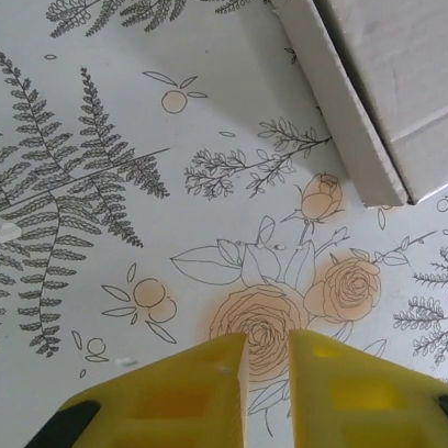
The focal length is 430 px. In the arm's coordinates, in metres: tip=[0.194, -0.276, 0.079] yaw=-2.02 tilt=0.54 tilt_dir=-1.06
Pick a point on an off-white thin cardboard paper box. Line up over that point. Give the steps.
Off-white thin cardboard paper box: pixel (441, 44)
Going straight down, the gripper lands at: (210, 289)
Gap right in the picture: about 0.071 m
Gap up in the picture: about 0.083 m
Picture right, in the arm's axes = (cos(yaw), sin(yaw)) = (cos(-2.02), sin(-2.02)) = (-0.434, -0.901)
Picture up, in the arm's axes = (-sin(yaw), cos(yaw)) = (0.901, -0.434)
Move = gap right * picture right + gap up * picture up = 0.071 * (-0.434, -0.901) + 0.083 * (0.901, -0.434) = (0.044, -0.100) m
New position = tip + move = (0.194, -0.276) + (0.044, -0.100) = (0.238, -0.376) m
Length of the move = sqrt(0.044^2 + (-0.100)^2) = 0.109 m
Lined up to begin with (within 0.02 m)? 0.109 >= 0.02, so no
